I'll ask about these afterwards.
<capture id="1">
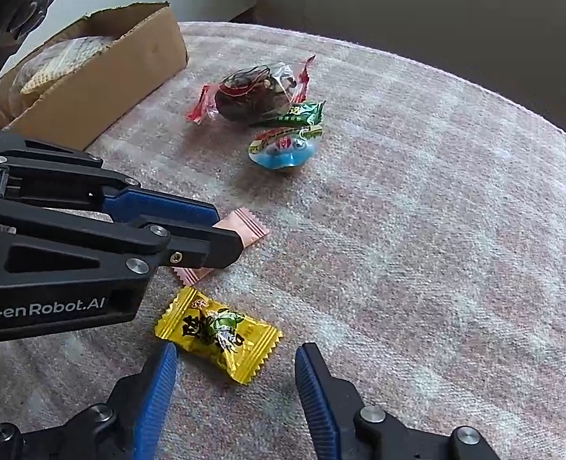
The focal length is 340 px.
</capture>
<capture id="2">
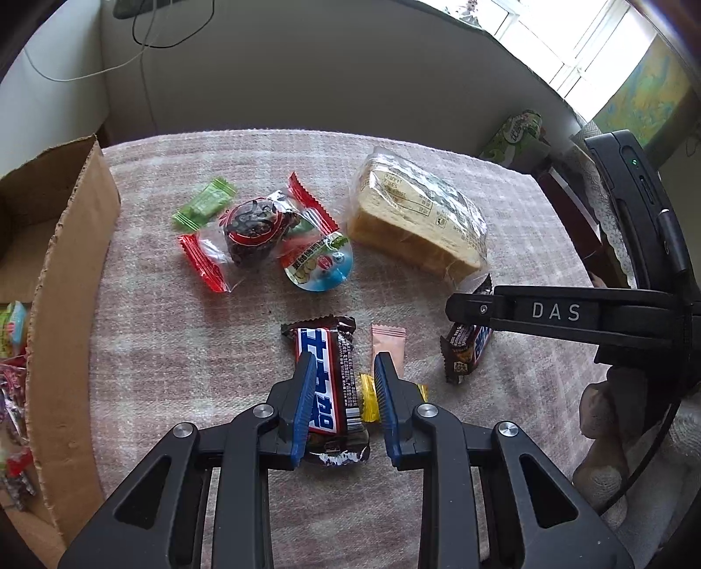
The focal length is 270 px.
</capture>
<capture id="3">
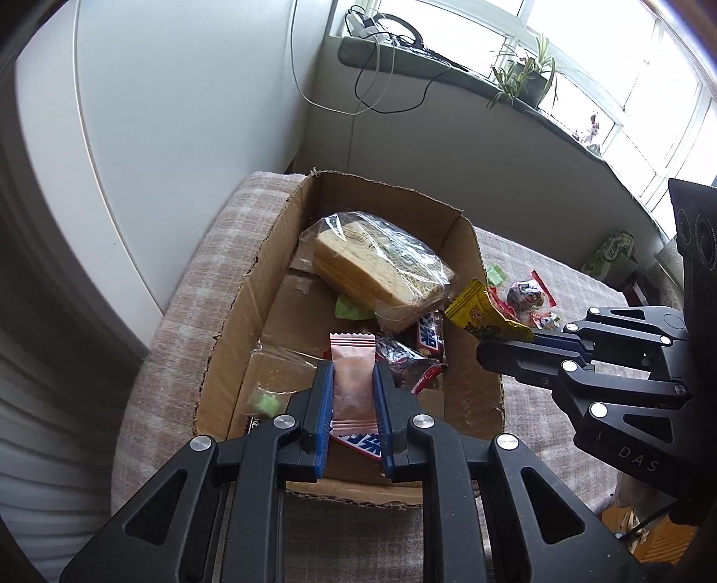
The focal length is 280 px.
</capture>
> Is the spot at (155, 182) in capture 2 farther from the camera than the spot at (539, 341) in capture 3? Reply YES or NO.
YES
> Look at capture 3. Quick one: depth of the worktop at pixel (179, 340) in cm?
18.9 centimetres
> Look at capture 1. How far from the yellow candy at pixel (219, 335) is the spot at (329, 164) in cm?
11.3 centimetres
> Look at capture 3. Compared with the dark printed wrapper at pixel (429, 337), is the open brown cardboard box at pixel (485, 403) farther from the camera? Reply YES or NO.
NO
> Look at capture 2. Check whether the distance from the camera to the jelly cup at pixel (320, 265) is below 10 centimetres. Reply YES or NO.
NO
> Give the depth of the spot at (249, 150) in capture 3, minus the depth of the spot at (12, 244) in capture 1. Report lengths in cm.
25.8 centimetres
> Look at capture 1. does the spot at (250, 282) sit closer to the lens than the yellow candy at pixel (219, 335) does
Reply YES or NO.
NO
